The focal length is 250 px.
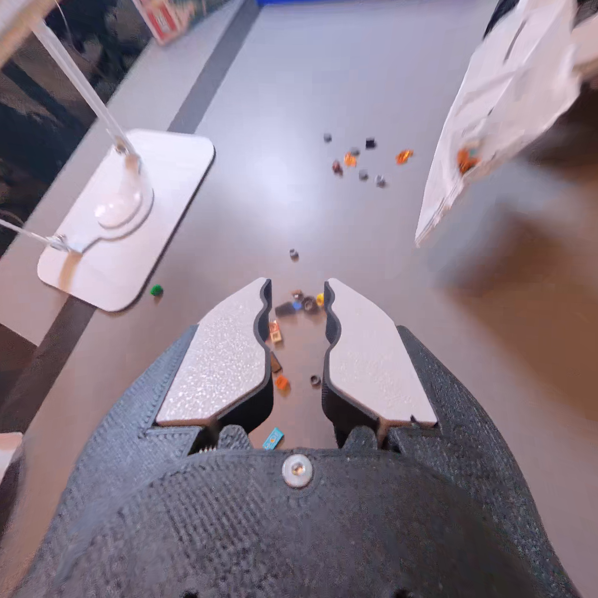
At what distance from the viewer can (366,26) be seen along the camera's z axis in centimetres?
29.5

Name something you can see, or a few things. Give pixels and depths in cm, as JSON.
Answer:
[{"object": "grey table", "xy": [291, 81], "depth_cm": 30.0}]

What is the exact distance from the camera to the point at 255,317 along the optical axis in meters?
0.10

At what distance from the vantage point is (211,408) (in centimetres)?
6.5

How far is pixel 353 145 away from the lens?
0.815 feet

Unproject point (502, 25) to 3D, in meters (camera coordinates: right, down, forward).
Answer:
(0.091, -0.123, 0.112)

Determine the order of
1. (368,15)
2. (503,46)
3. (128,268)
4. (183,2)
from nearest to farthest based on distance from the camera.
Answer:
1. (503,46)
2. (128,268)
3. (368,15)
4. (183,2)

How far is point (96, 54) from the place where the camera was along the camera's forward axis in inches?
65.28

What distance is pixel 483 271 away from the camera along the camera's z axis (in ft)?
0.61

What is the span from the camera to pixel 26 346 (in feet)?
0.90

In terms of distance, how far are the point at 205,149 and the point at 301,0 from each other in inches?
10.17

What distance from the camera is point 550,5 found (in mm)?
102

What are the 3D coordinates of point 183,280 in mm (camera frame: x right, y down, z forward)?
(-115, -18, 250)

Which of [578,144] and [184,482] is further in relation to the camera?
[578,144]

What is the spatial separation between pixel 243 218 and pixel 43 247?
0.27 meters

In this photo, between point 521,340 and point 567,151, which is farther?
point 567,151

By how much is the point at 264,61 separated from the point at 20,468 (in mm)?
515

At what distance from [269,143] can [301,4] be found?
237mm
